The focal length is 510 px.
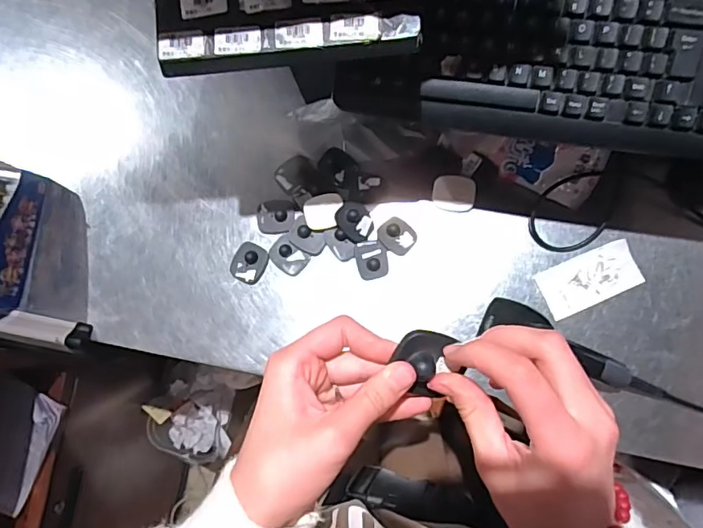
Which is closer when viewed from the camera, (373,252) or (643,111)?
(643,111)

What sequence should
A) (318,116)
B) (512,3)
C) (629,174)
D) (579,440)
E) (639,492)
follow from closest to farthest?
(579,440) → (512,3) → (318,116) → (629,174) → (639,492)

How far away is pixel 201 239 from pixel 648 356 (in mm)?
537

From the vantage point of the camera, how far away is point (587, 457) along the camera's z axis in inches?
9.51

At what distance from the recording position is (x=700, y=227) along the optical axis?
0.57 metres

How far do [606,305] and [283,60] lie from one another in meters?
0.44

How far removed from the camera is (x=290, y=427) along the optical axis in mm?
267

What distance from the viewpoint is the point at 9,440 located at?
791mm

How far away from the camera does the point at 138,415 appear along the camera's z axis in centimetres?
112.5

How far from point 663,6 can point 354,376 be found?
0.37 metres

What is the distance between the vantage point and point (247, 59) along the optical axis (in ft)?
1.27

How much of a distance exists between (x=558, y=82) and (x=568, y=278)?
0.24 meters

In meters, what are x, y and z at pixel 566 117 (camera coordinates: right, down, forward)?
(0.181, -0.123, 0.429)

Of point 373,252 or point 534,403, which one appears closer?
point 534,403

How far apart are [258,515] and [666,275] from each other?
1.712 ft

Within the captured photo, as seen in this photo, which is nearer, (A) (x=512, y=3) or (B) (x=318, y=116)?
(A) (x=512, y=3)

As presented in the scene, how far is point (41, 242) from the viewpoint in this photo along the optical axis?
66.6 centimetres

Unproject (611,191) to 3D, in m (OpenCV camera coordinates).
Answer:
(0.286, -0.080, 0.561)

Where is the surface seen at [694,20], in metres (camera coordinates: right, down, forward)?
(0.264, -0.187, 0.392)

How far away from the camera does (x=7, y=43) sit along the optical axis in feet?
2.32

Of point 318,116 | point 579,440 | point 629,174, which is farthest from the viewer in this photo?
point 629,174

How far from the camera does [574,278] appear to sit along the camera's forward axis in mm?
579

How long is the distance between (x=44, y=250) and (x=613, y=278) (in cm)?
70.4
